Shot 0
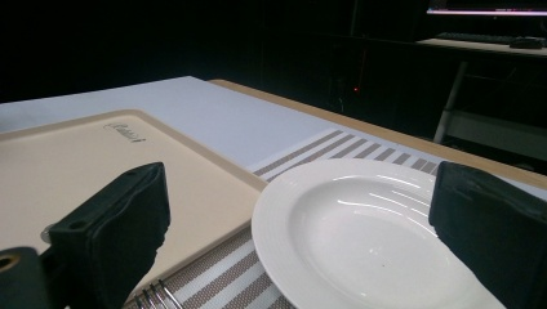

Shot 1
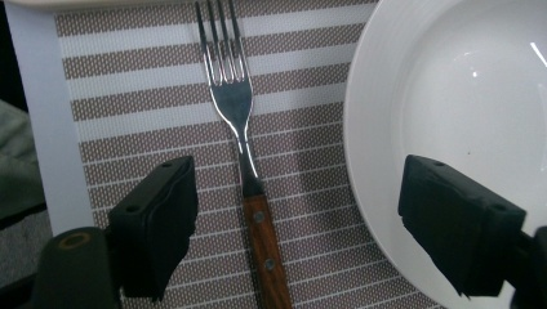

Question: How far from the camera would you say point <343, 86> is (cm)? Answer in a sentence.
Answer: Seen from the camera, point <343, 86> lies at a depth of 17.1 centimeters.

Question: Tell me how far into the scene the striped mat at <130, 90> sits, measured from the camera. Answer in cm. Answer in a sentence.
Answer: The camera sees the striped mat at <130, 90> at a depth of 15.3 centimeters.

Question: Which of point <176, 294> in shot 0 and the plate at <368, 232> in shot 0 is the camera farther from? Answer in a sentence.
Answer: Between the plate at <368, 232> in shot 0 and point <176, 294> in shot 0, the one that lies farther from the camera is the plate at <368, 232> in shot 0.

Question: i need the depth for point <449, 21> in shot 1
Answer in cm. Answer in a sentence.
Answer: Point <449, 21> in shot 1 appears at a camera distance of 15.3 centimeters.

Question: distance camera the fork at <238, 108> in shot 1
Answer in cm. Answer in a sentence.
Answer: The photo places the fork at <238, 108> in shot 1 at a depth of 16.0 centimeters.

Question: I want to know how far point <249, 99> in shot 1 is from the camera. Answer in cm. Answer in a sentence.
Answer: Seen from the camera, point <249, 99> in shot 1 lies at a depth of 16.1 centimeters.

